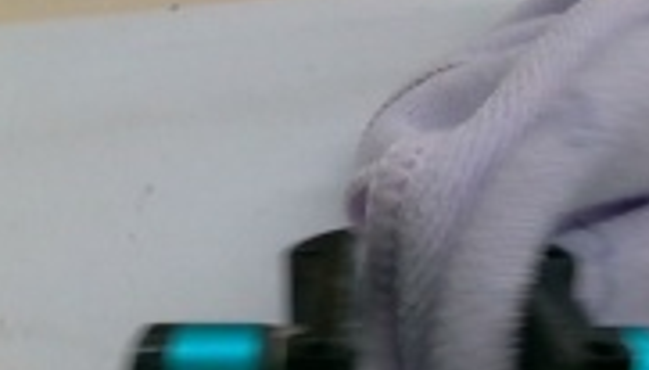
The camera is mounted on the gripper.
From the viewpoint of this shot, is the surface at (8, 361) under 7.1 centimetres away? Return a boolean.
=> false
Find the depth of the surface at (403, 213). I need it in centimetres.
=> 12.4
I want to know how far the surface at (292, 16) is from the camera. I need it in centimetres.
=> 28.3
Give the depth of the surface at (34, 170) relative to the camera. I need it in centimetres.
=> 20.2
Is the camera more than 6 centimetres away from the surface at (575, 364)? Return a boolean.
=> true
